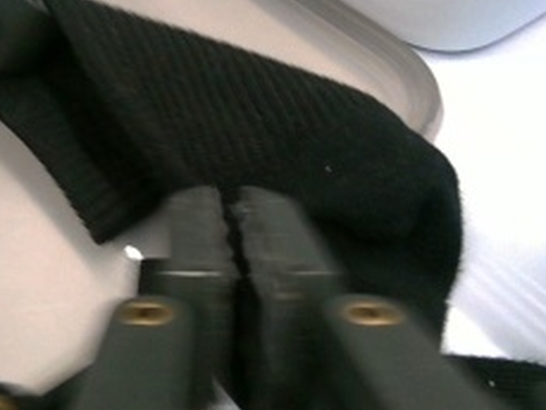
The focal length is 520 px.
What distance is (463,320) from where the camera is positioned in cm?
13.5

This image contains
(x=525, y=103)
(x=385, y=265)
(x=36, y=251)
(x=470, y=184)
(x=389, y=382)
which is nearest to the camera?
(x=389, y=382)

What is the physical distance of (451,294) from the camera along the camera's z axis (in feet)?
0.43

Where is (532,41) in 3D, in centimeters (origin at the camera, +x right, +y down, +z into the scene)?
(9.1, -5.8, 20.2)

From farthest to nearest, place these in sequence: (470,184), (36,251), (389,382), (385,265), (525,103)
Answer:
(525,103) > (470,184) > (36,251) > (385,265) > (389,382)

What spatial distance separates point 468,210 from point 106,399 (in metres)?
0.13

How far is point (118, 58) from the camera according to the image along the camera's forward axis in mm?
116

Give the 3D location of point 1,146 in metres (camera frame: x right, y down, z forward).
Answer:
(-0.082, -0.018, 0.145)

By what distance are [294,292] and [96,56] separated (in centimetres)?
7.4

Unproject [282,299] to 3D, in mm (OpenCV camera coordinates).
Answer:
(1, 14, 76)

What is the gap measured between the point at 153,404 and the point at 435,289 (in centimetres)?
7.2

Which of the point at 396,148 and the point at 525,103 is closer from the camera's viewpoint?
the point at 396,148

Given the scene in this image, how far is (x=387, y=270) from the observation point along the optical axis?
0.349ft

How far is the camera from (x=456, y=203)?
11.8 cm

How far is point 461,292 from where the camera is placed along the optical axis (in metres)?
0.14

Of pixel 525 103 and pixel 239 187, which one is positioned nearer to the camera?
pixel 239 187

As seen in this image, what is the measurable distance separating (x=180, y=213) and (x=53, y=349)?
5.1 centimetres

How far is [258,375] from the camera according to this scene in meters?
0.08

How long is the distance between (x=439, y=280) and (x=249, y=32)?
0.12 metres

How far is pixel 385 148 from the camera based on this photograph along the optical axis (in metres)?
0.12

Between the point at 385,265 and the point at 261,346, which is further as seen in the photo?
the point at 385,265

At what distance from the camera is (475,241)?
0.490ft

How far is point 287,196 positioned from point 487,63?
117 mm
